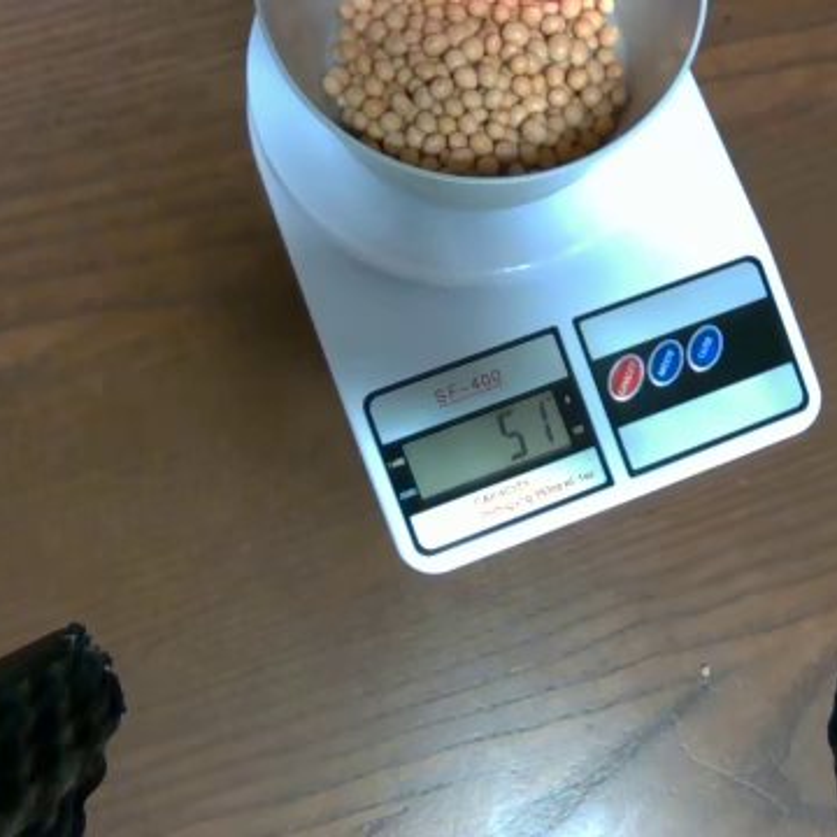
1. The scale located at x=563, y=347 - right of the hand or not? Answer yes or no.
Yes.
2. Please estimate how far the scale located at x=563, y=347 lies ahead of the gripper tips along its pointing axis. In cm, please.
Roughly 16.7 cm.
